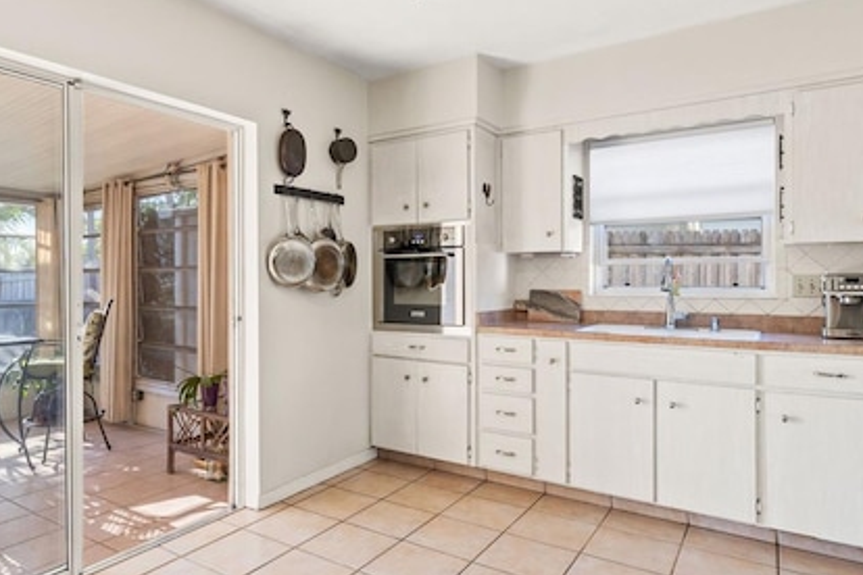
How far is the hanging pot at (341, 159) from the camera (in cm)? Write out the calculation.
Opposite edges: (354, 140), (337, 190)
Actual span ≈ 32.9 cm
Span in pixels = sqrt((354 - 337)^2 + (190 - 140)^2) = 53 px
Focal length ≈ 590 px
Distance from the camera = focal length * actual span / span in pixels = 590 * 32.9 / 53 = 366.2 cm
